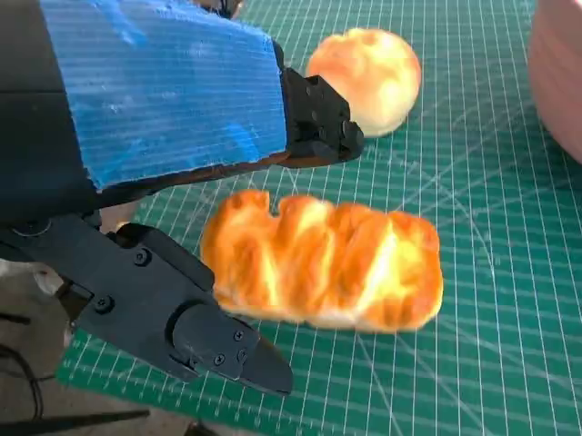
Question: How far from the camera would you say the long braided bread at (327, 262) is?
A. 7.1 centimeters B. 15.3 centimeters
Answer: B

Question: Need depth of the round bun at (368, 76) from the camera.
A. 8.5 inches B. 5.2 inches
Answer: A

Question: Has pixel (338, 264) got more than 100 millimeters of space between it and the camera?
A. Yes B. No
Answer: A

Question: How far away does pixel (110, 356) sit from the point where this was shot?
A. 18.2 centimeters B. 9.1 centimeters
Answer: A

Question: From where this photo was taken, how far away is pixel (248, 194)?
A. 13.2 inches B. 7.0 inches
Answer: B

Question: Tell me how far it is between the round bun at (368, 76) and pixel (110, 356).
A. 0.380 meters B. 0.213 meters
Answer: B

